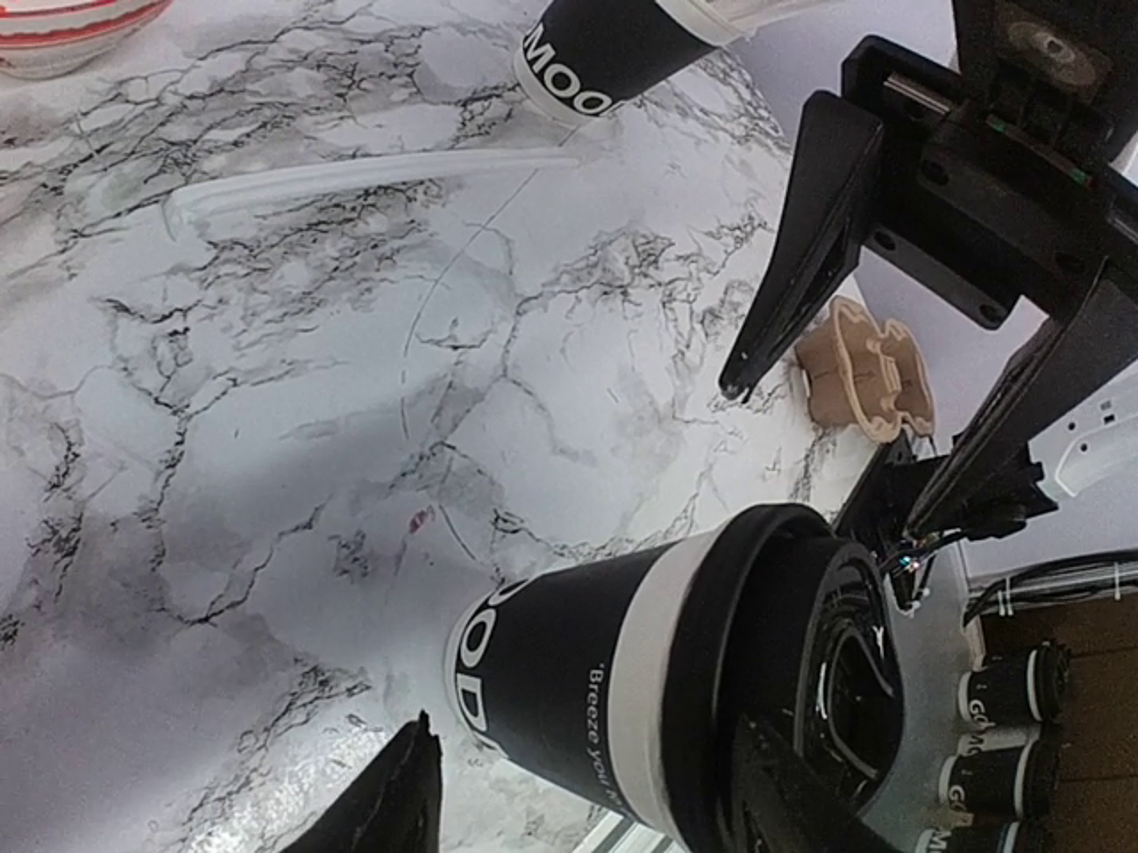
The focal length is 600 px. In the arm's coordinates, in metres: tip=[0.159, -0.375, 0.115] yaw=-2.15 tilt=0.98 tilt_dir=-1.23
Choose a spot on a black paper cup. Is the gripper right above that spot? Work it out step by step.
Black paper cup: at (587, 667)
Spot straight below the gripper: (360, 684)
Gap right in the picture ≈ 0.021 m
Gap up in the picture ≈ 0.012 m
Picture right, in the arm's axes = (cos(yaw), sin(yaw)) = (cos(-2.15), sin(-2.15)) = (-0.547, -0.837)
Picture up, in the arm's axes = (-sin(yaw), cos(yaw)) = (0.837, -0.547)
Move = gap right × picture right + gap up × picture up = 0.021 × (-0.547, -0.837) + 0.012 × (0.837, -0.547) = (-0.001, -0.024) m
New position = tip + move = (0.159, -0.375) + (-0.001, -0.024) = (0.158, -0.399) m
Length of the move = √((-0.001)² + (-0.024)²) = 0.024 m
Lined up (within 0.02 m)? 0.024 ≥ 0.02, so no
